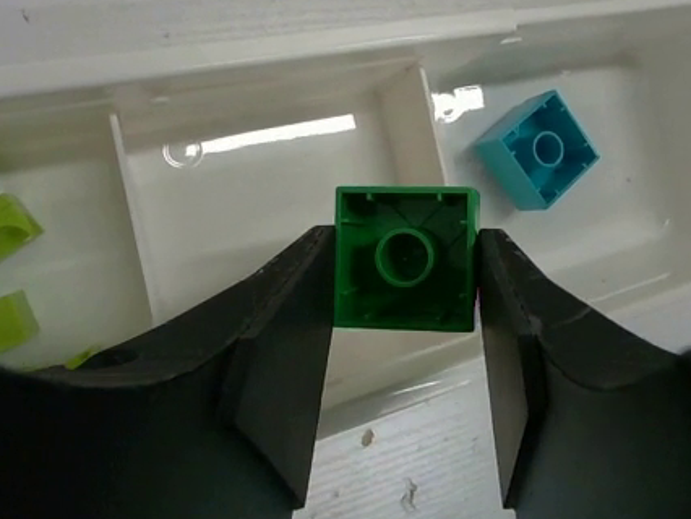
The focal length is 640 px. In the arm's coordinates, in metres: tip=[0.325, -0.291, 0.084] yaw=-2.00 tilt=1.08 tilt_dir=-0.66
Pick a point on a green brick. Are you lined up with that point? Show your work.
Green brick: at (407, 237)
Spot straight below the gripper: (416, 241)
Offset right in the picture ≈ -0.002 m
Offset up in the picture ≈ 0.001 m
Picture right, in the arm's axes = (cos(yaw), sin(yaw)) = (cos(-2.00), sin(-2.00)) = (-0.416, -0.909)
Picture up, in the arm's axes = (-sin(yaw), cos(yaw)) = (0.909, -0.416)
Move = offset right · picture right + offset up · picture up = -0.002 · (-0.416, -0.909) + 0.001 · (0.909, -0.416) = (0.002, 0.001) m
Goal = tip + move = (0.325, -0.291) + (0.002, 0.001) = (0.327, -0.290) m
Length of the move = √(0.002² + 0.001²) = 0.002 m
Lined up (within 0.02 m)? 0.002 < 0.02, so yes
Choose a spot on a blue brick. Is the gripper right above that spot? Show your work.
Blue brick: at (537, 151)
Spot straight below the gripper: (416, 241)
Offset right in the picture ≈ 0.070 m
Offset up in the picture ≈ 0.035 m
Picture right, in the arm's axes = (cos(yaw), sin(yaw)) = (cos(-2.00), sin(-2.00)) = (-0.416, -0.909)
Picture up, in the arm's axes = (-sin(yaw), cos(yaw)) = (0.909, -0.416)
Move = offset right · picture right + offset up · picture up = 0.070 · (-0.416, -0.909) + 0.035 · (0.909, -0.416) = (0.003, -0.078) m
Goal = tip + move = (0.325, -0.291) + (0.003, -0.078) = (0.328, -0.369) m
Length of the move = √(0.003² + (-0.078)²) = 0.078 m
Lined up (within 0.02 m)? 0.078 ≥ 0.02, so no
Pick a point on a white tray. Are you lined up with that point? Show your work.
White tray: at (169, 167)
Spot straight below the gripper: (416, 241)
Offset right in the picture ≈ -0.056 m
Offset up in the picture ≈ 0.025 m
Picture right, in the arm's axes = (cos(yaw), sin(yaw)) = (cos(-2.00), sin(-2.00)) = (-0.416, -0.909)
Picture up, in the arm's axes = (-sin(yaw), cos(yaw)) = (0.909, -0.416)
Move = offset right · picture right + offset up · picture up = -0.056 · (-0.416, -0.909) + 0.025 · (0.909, -0.416) = (0.046, 0.041) m
Goal = tip + move = (0.325, -0.291) + (0.046, 0.041) = (0.371, -0.250) m
Length of the move = √(0.046² + 0.041²) = 0.062 m
Lined up (within 0.02 m)? 0.062 ≥ 0.02, so no
